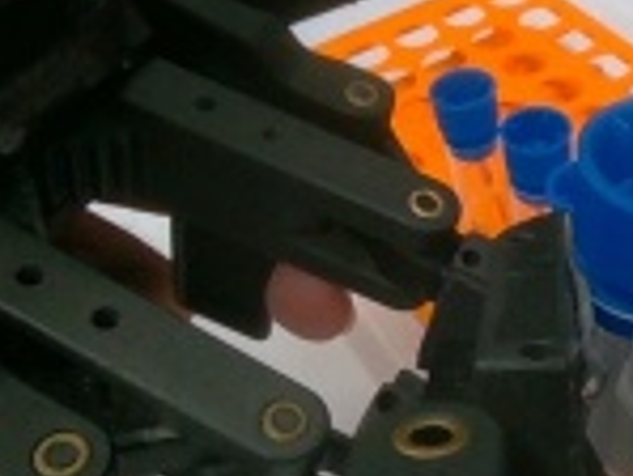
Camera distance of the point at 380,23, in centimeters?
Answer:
38.4 centimeters.
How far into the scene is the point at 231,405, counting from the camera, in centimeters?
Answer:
Looks like 11.2 centimeters.
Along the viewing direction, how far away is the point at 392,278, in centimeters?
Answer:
Maybe 14.0 centimeters.
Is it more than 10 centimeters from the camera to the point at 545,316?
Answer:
No.
